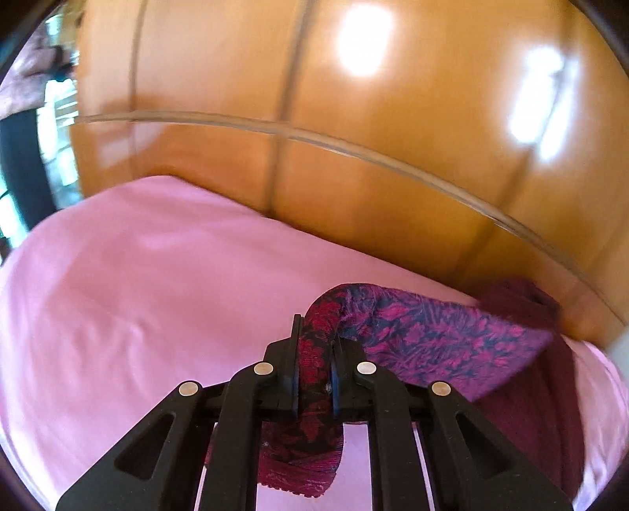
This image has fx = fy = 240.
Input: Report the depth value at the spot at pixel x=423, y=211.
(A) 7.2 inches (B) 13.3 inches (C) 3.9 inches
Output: B
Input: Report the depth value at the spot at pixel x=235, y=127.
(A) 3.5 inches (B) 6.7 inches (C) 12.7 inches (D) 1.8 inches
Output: C
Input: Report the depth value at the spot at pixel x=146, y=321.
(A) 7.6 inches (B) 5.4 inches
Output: A
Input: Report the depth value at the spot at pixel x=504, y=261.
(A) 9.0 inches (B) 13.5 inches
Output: B
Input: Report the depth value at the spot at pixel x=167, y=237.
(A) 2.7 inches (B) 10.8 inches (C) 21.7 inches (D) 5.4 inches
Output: B
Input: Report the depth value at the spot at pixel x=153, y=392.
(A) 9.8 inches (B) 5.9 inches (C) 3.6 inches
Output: B
